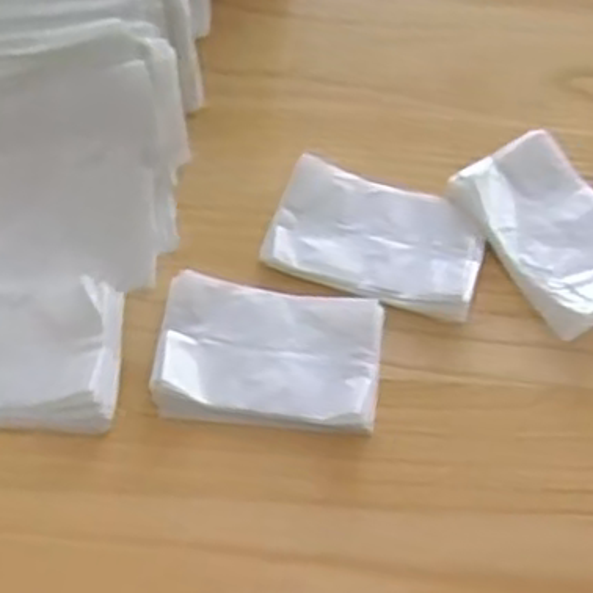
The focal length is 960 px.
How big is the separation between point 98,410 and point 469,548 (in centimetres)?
22.0

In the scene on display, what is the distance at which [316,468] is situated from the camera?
536 millimetres

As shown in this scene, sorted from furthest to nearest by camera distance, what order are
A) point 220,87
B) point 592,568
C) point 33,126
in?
1. point 220,87
2. point 33,126
3. point 592,568

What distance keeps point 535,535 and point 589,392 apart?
0.309 ft

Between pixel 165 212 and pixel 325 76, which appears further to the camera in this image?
pixel 325 76

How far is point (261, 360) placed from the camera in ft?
1.839

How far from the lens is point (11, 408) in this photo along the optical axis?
1.768ft

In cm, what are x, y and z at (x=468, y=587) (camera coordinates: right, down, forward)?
(9.2, 15.7, 50.7)

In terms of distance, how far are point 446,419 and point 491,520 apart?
63 mm

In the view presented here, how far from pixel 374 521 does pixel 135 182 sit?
24.7 cm

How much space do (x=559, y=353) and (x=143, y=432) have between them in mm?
251

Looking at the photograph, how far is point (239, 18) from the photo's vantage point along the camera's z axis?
686 millimetres

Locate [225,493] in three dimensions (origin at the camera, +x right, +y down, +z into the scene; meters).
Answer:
(-0.040, 0.111, 0.531)

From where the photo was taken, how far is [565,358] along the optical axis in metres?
0.573

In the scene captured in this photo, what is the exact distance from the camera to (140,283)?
1.904 feet

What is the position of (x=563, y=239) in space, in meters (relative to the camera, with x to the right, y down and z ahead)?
(0.169, -0.035, 0.614)

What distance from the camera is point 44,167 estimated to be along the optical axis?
1.875 feet

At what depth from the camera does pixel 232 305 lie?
1.892ft

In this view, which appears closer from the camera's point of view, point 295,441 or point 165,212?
point 295,441

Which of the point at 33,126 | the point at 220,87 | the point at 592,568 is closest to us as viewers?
the point at 592,568

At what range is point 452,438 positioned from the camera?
1.780 feet

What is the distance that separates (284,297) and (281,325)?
0.062 ft
